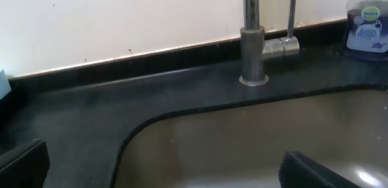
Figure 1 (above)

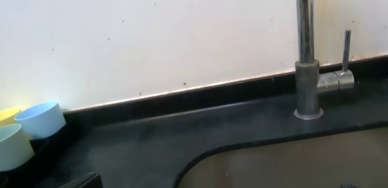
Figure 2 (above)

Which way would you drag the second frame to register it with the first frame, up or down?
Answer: up
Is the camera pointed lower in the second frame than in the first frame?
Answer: no
